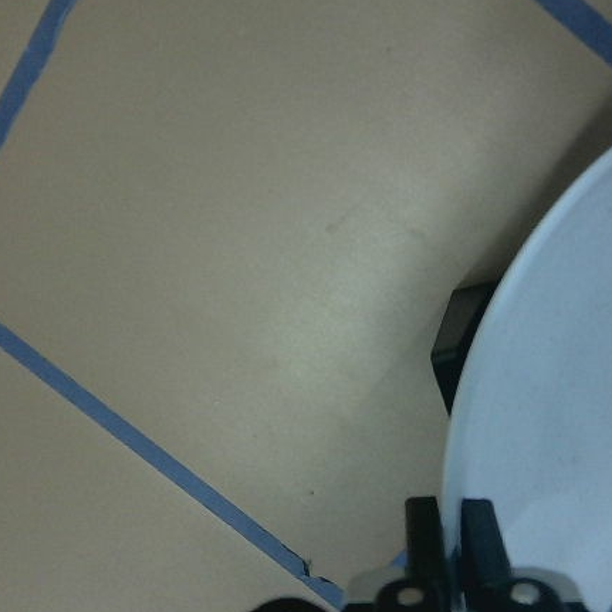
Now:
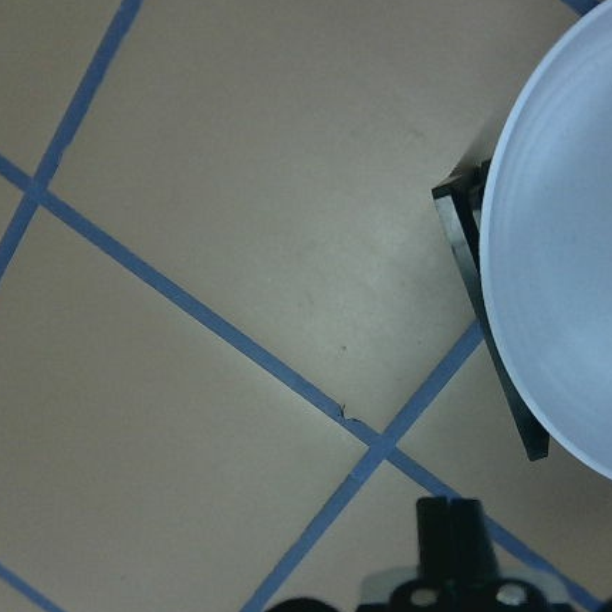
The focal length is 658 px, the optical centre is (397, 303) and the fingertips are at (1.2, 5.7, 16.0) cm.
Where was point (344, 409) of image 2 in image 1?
[309, 566]
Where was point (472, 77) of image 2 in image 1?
[490, 165]
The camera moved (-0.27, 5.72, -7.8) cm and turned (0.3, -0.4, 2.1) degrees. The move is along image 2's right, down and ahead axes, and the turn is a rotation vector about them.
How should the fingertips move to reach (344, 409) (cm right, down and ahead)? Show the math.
Same point in image 1: (309, 566)
Lens distortion: small
With the camera's turn undone = (309, 566) rotated by (-0.3, 0.4, -2.1) degrees = (323, 573)
Parallax in y = 573 − 409 = 164 px
Pixels from centre = 573 − 303 = 270 px
Depth = (focal length × move down − pixels from centre × move ahead) / parallax = (658 × 5.72 − 270 × (-7.8)) / 164 = (3763.76 − (-2106)) / 164 = 5869.76 / 164 = 35.8 cm
Right of the camera = (x − centre x) × depth / focal length = (344 − 397) × 35.8 / 658 = -2.9 cm
Down from the camera = (y − centre y) × depth / focal length = (409 − 303) × 35.8 / 658 = 5.8 cm
Offset = (right, down, depth) − fingertips = (-2.9, 5.8, 35.8) − (1.2, 5.7, 16.0) = (-4.1, 0.1, 19.8) cm
Would the fingertips close on that exact spot? no
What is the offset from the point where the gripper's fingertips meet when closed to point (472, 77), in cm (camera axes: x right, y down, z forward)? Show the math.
Same point in image 1: (490, 165)
Lens distortion: small
With the camera's turn undone = (490, 165) rotated by (-0.3, 0.4, -2.1) degrees = (490, 165)
Parallax in y = 165 − 77 = 88 px
Pixels from centre = 165 − 303 = -138 px
Depth = (focal length × move down − pixels from centre × move ahead) / parallax = (658 × 5.72 − (-138) × (-7.8)) / 88 = (3763.76 − 1076.4) / 88 = 2687.36 / 88 = 30.5 cm
Right of the camera = (x − centre x) × depth / focal length = (472 − 397) × 30.5 / 658 = 3.5 cm
Down from the camera = (y − centre y) × depth / focal length = (77 − 303) × 30.5 / 658 = -10.5 cm
Offset = (right, down, depth) − fingertips = (3.5, -10.5, 30.5) − (1.2, 5.7, 16.0) = (2.3, -16.2, 14.5) cm
Would the fingertips close on that exact spot? no
